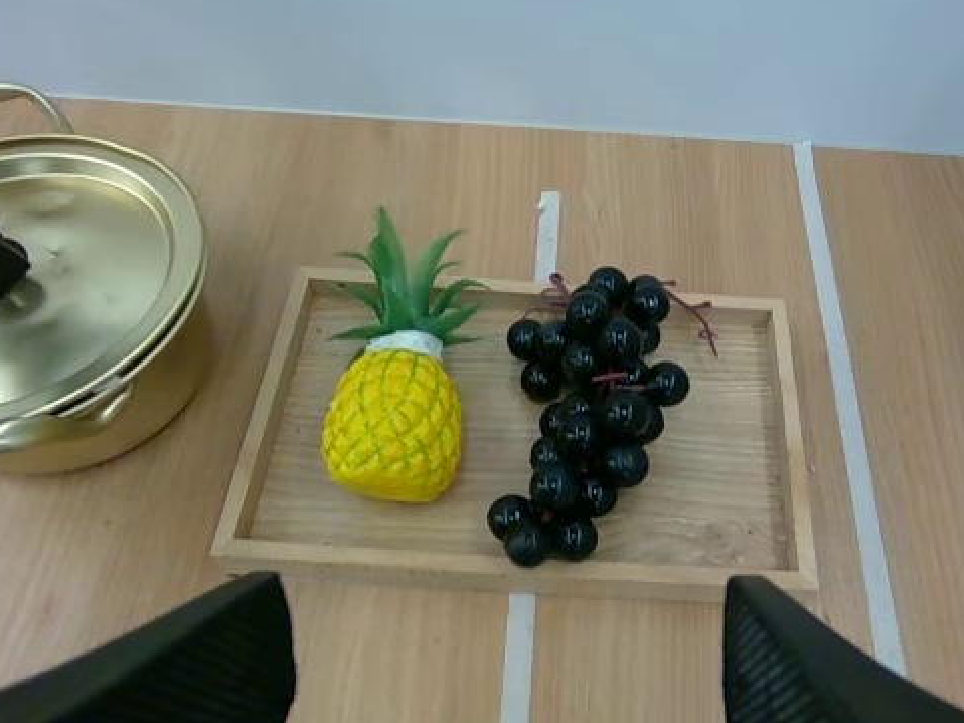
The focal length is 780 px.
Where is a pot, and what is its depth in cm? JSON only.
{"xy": [77, 327], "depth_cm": 32.6}
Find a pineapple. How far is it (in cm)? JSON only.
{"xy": [391, 440], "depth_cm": 31.9}
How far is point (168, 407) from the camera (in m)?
0.370
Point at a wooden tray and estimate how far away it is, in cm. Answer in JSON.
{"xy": [721, 508], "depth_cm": 37.1}
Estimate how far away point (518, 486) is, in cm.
37.1
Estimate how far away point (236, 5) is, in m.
0.444
